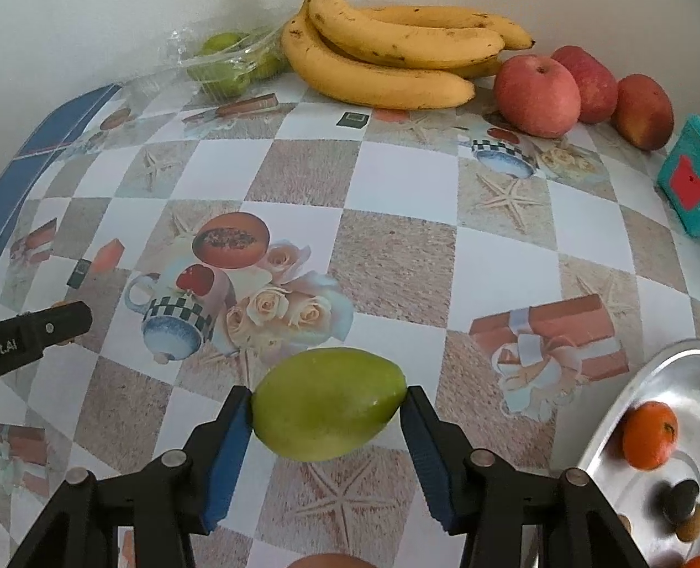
Operator: Is the camera more than 5.6 centimetres away from the surface at x=275, y=534?
Robot: Yes.
Operator: The surface at x=475, y=407 is how far from the camera? No need to be exact. Write numbers in words.
Robot: Fifteen centimetres.
Operator: Estimate depth: the surface at x=535, y=152. No need to be exact. Write numbers in words.
Robot: Twenty-two centimetres.
Operator: How far is the surface at x=414, y=87 from where the picture was taken? No need to be exact. Write numbers in words.
Robot: Twenty-two centimetres.
